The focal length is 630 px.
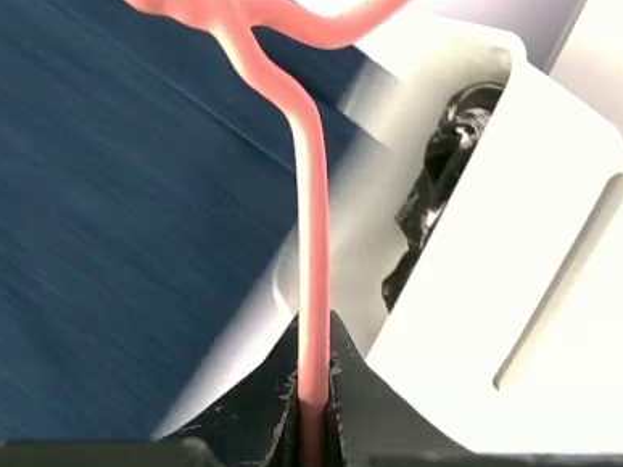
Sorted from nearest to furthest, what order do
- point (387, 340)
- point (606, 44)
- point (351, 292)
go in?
point (387, 340), point (606, 44), point (351, 292)

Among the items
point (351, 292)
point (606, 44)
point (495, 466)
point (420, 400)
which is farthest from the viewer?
point (351, 292)

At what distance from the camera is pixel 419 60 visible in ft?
2.287

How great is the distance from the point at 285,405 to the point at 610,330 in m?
0.504

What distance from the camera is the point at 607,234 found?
0.552 meters

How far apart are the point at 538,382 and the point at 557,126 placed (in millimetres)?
235

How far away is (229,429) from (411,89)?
2.190 feet

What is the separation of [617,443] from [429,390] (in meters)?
0.159

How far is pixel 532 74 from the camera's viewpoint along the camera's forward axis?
1.533ft

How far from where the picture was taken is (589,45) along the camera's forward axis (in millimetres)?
639

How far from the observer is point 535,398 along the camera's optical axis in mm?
570

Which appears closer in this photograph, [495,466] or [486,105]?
[495,466]

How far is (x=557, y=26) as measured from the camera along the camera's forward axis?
2.478 ft

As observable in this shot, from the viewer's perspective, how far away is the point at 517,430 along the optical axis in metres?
0.576

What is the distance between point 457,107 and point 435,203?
0.521 feet

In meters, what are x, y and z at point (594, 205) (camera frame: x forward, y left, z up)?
(0.547, -0.250, 0.025)

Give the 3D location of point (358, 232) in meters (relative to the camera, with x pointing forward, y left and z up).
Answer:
(0.764, -0.057, 0.001)

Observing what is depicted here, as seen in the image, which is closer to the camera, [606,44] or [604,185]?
[604,185]

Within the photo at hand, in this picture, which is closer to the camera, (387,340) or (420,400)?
(387,340)

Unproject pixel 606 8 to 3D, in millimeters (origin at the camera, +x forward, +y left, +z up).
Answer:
(633, -302, 230)

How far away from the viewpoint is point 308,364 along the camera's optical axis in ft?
0.354

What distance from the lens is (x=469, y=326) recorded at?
21.49 inches

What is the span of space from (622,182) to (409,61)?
0.264 meters
